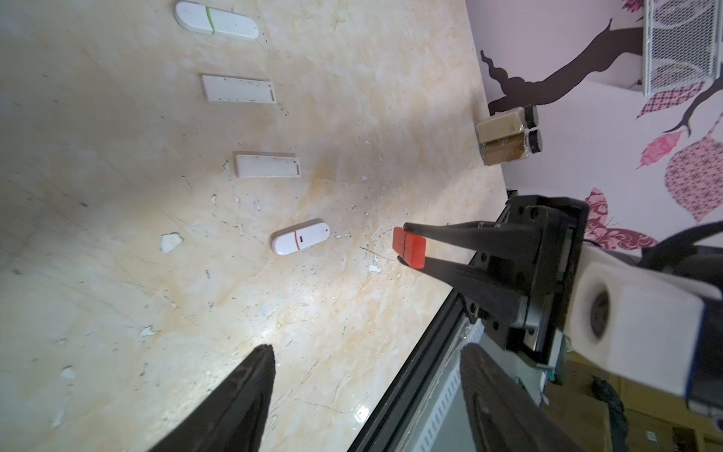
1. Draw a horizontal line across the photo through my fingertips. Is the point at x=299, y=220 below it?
no
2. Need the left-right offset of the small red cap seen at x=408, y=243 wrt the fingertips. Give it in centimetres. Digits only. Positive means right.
2.8
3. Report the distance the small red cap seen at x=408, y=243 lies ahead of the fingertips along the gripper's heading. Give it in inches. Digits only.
2.9
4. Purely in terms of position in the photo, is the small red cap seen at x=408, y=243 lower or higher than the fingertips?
higher
